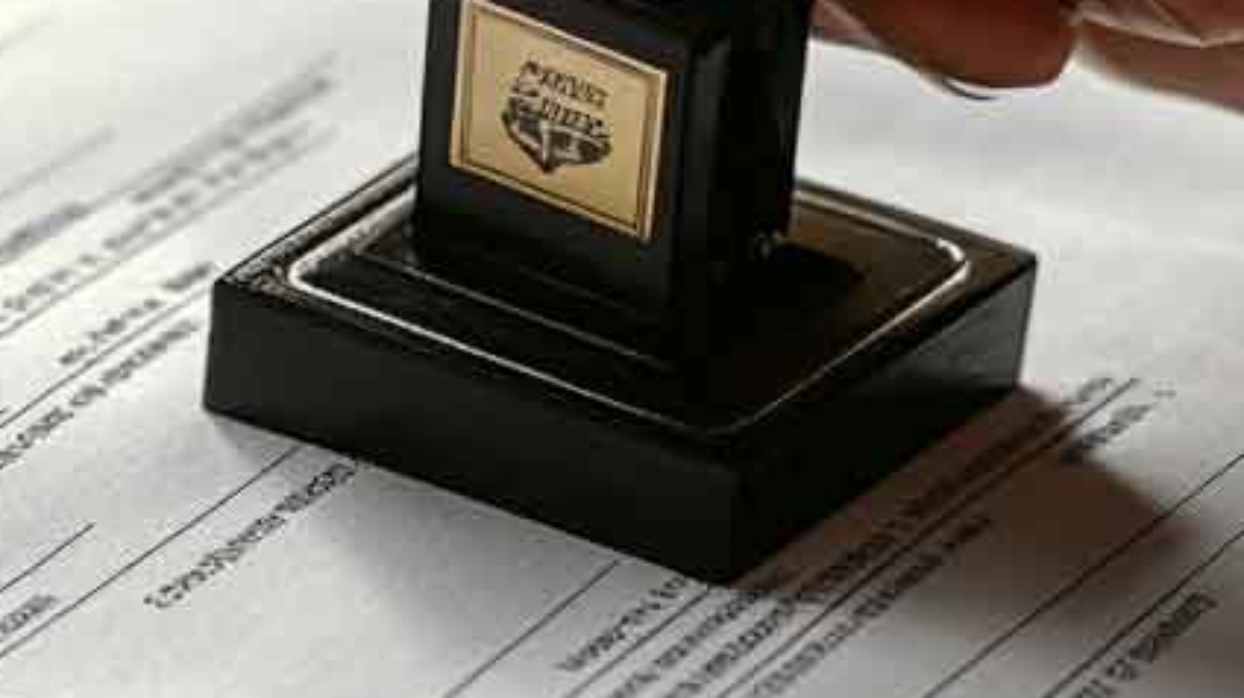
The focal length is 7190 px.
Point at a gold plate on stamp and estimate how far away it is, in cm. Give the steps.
Pixel: (555, 118)
Edge pixels: (456, 30), (652, 197)
Apparent span = sqrt((652 - 456)^2 + (197 - 30)^2) = 257 px
True span ≈ 2.1 cm
Distance = focal length * true span / apparent span = 7190 * 2.1 / 257 = 58.8 cm
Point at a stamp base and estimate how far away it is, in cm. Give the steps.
Pixel: (605, 397)
Edge pixels: (209, 368), (1016, 379)
Apparent span = sqrt((1016 - 209)^2 + (379 - 368)^2) = 807 px
True span ≈ 6.5 cm
Distance = focal length * true span / apparent span = 7190 * 6.5 / 807 = 57.9 cm
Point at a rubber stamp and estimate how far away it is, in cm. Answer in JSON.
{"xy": [626, 104], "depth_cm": 57.5}
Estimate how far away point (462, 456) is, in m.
0.580
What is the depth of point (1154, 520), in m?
0.585
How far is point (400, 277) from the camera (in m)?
0.588
